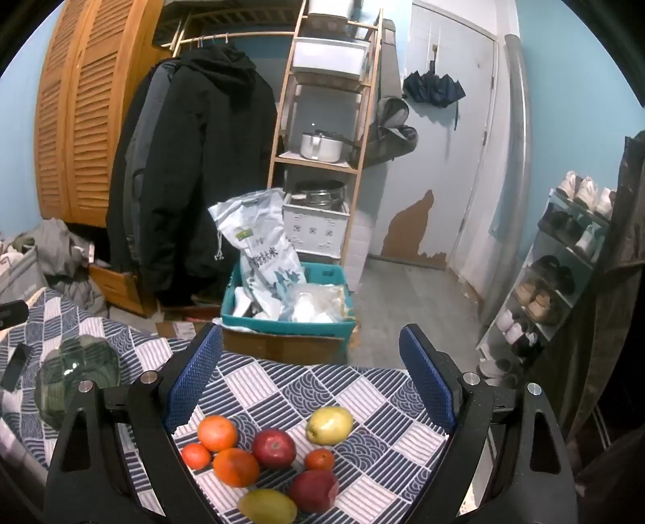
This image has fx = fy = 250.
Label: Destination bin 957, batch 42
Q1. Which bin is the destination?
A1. The destination is bin 957.

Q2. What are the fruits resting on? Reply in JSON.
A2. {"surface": "table with a patterned cloth"}

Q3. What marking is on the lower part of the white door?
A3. A brown patch of missing paint

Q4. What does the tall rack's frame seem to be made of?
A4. Light wood or bamboo

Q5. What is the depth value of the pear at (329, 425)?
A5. approximately 322 mm

